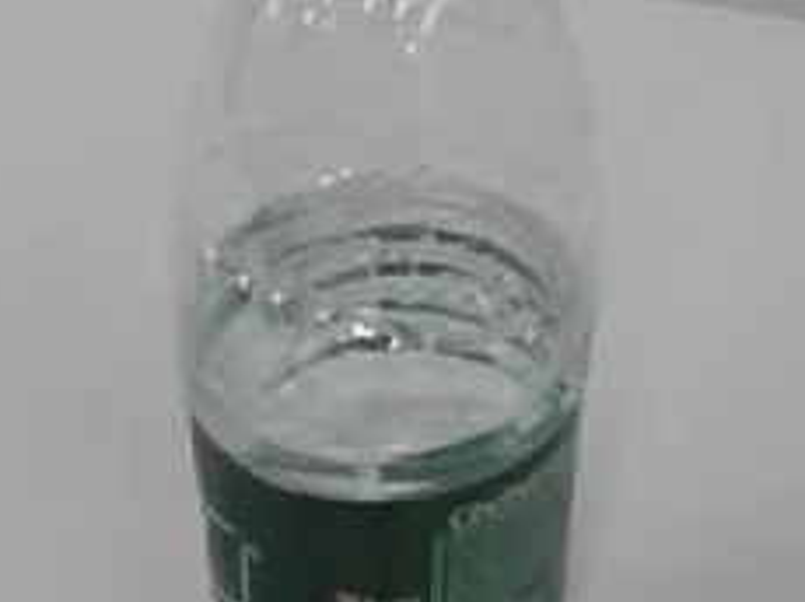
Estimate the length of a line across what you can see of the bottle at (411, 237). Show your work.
Actual span: about 5.7 cm
Opposite edges: (176, 237), (589, 237)
Apparent span = 589 - 176 = 413 px
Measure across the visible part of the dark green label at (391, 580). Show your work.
Actual span: about 5.5 cm
Opposite edges: (215, 586), (565, 576)
Apparent span = sqrt((565 - 215)^2 + (586 - 576)^2) = 350 px
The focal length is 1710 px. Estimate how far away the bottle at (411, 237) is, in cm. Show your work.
Distance = focal length * actual span / apparent span = 1710 * 5.7 / 413 = 23.6 cm
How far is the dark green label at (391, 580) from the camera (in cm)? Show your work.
Distance = focal length * actual span / apparent span = 1710 * 5.5 / 350 = 26.9 cm
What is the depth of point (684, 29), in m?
0.464
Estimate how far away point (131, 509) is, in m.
0.344
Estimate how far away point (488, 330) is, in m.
0.232
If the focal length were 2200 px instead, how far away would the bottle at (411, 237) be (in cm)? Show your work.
Distance = focal length * actual span / apparent span = 2200 * 5.7 / 413 = 30.4 cm
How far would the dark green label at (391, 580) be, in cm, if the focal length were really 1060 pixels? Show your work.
Distance = focal length * actual span / apparent span = 1060 * 5.5 / 350 = 16.7 cm
